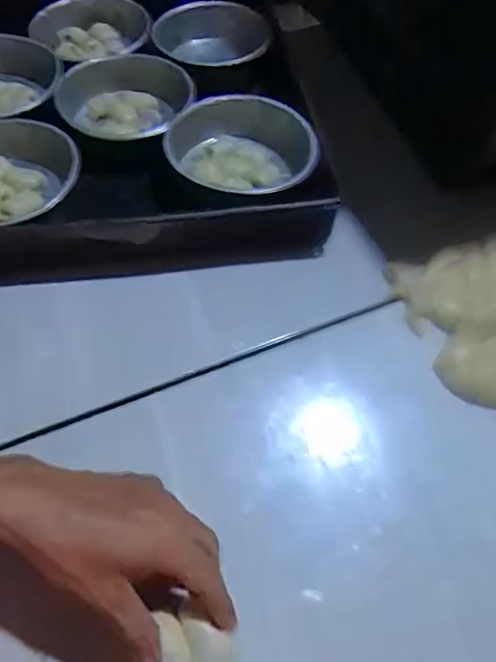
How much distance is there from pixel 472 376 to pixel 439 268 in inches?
4.42

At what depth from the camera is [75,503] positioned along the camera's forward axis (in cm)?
29.9

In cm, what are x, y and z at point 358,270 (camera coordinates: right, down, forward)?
(13.2, -7.5, 59.8)

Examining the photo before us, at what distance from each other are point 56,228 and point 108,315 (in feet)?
0.588

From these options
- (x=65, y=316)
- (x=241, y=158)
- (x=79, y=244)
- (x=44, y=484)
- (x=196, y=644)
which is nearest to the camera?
(x=44, y=484)

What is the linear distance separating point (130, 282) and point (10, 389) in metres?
0.226

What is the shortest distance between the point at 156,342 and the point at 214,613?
366 mm

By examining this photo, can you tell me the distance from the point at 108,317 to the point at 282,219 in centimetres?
26.0

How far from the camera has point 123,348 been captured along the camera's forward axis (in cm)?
64.3

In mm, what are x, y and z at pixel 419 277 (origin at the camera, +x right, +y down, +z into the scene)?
(169, -55, 496)

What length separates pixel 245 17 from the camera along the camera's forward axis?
64.8 centimetres

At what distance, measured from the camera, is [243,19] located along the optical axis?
0.657 metres

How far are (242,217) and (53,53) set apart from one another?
37.1cm

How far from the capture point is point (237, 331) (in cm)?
64.0

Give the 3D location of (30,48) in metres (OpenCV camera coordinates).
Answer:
(-0.275, -0.357, 0.590)

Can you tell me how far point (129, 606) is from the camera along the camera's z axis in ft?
0.995

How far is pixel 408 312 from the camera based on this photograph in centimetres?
48.1

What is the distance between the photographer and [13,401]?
2.155ft

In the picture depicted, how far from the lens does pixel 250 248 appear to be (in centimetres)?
50.0

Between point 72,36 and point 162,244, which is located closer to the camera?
point 162,244

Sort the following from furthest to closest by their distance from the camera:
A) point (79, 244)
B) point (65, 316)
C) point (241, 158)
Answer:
point (65, 316), point (241, 158), point (79, 244)

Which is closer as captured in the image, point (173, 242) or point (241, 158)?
point (173, 242)
